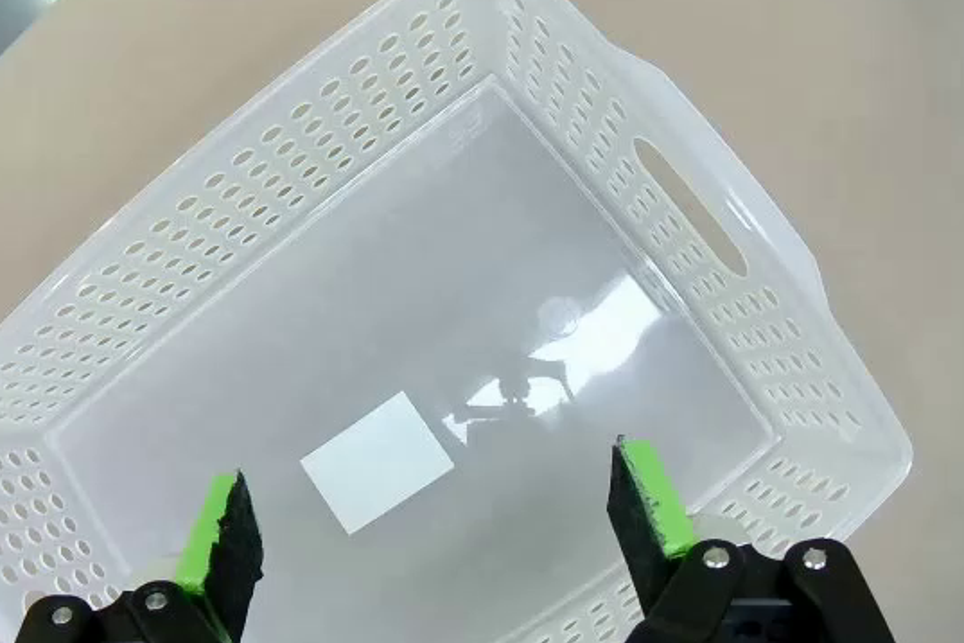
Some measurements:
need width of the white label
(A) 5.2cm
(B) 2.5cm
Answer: (A) 5.2cm
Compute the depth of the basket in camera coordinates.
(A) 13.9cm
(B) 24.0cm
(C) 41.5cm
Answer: (B) 24.0cm
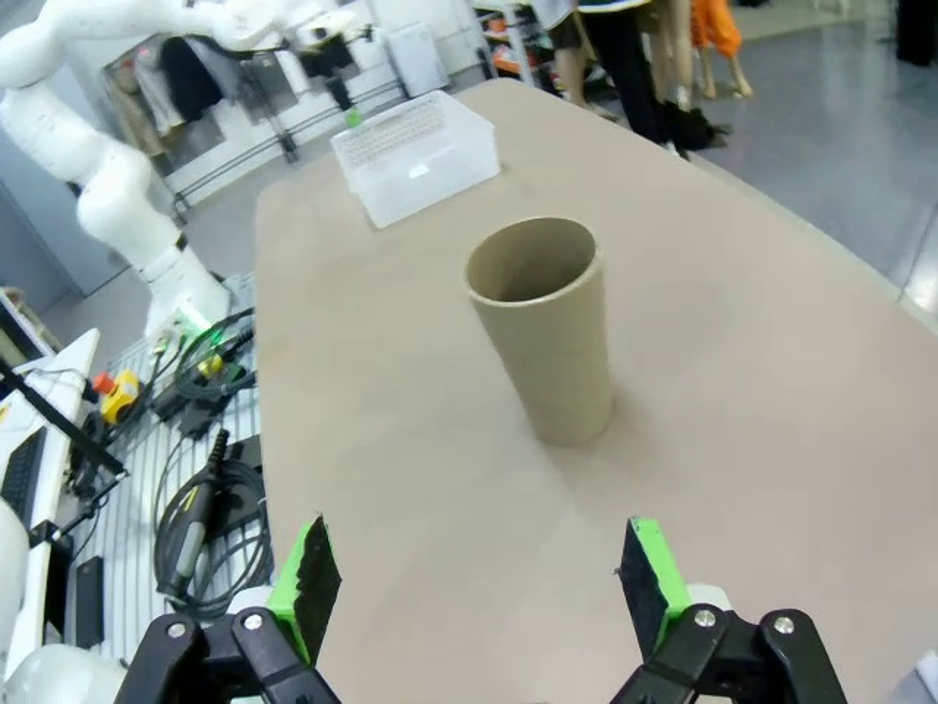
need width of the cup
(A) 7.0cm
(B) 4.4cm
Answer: (A) 7.0cm
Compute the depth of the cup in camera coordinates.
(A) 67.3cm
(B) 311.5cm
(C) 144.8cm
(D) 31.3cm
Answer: (D) 31.3cm
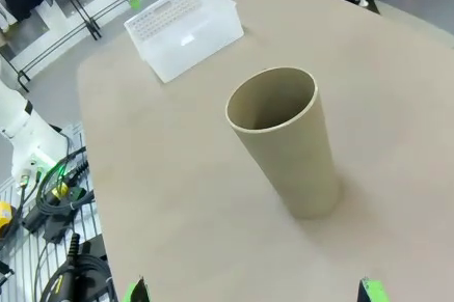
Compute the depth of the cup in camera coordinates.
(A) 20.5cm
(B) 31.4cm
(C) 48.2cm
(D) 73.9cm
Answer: (B) 31.4cm
